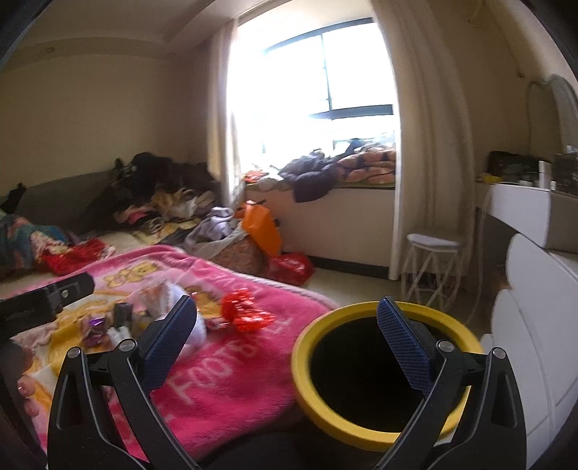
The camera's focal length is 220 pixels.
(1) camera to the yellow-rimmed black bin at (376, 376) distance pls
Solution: 29.8 cm.
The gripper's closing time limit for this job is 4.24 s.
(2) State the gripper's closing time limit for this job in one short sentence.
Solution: The gripper's closing time limit is 4.24 s.
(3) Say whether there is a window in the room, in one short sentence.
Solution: Yes, there is a window in the room.
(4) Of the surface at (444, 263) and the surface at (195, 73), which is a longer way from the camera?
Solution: The surface at (195, 73).
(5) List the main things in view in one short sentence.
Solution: In view are a bed with a pink patterned cover, scattered clothes, a window with curtains, a white stool, a round yellow-rimmed black container and the dark gripper parts.
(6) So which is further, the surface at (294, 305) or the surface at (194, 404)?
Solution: The surface at (294, 305).
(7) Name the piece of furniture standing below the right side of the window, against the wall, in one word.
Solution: Stool
